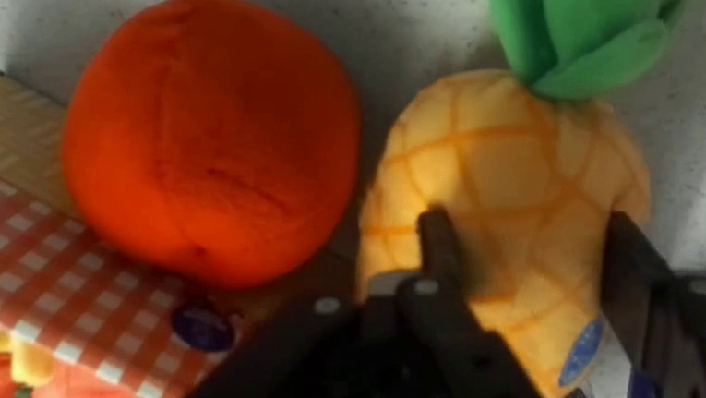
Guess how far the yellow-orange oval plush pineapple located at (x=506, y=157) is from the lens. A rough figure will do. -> I'd estimate 155 mm.
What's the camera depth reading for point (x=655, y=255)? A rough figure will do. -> Approximately 139 mm.
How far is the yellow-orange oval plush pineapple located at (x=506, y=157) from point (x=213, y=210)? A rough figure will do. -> Somewhere around 71 mm.
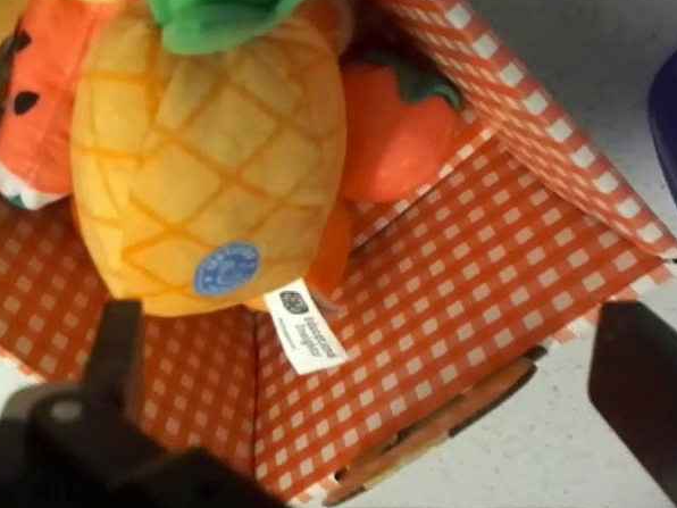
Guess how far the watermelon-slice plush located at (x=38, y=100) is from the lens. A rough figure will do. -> I'd estimate 255 mm.
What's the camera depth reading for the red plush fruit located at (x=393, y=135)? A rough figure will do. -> Approximately 274 mm.
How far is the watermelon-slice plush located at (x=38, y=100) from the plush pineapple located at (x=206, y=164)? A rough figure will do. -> Somewhere around 81 mm.
